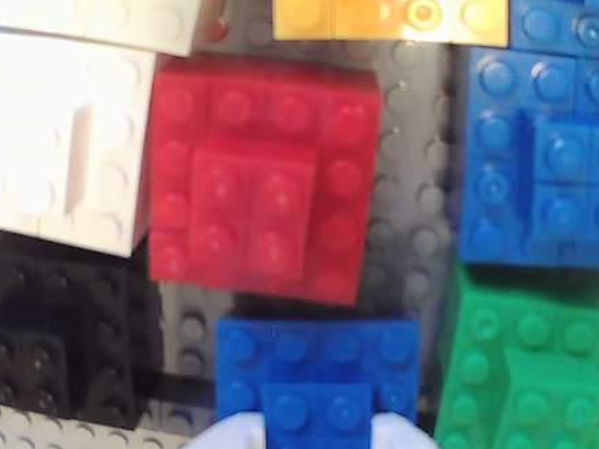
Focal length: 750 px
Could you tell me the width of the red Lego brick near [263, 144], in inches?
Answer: Roughly 1.3 in.
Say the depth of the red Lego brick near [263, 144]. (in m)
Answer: Its depth is about 0.101 m.
